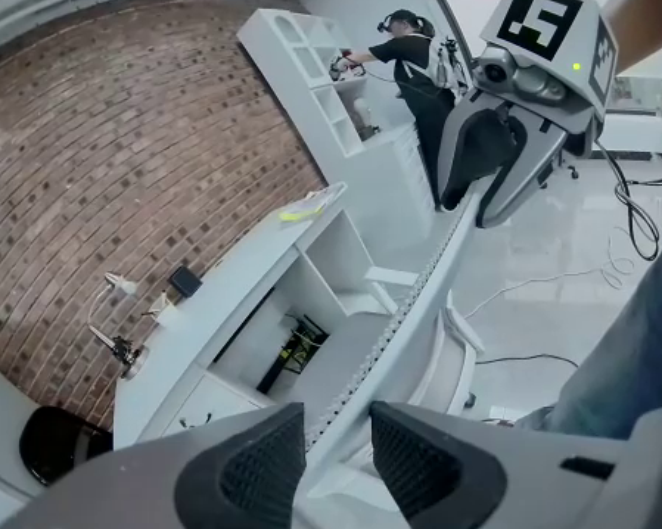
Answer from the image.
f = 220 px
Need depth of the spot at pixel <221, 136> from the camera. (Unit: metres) 1.152 metres
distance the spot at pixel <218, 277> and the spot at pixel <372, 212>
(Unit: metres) 1.227 metres
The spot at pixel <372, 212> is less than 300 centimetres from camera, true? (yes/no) yes
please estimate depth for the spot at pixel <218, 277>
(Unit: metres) 0.876 metres
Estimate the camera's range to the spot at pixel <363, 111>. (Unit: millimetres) 1954 millimetres
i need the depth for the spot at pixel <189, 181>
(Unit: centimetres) 102.8 centimetres
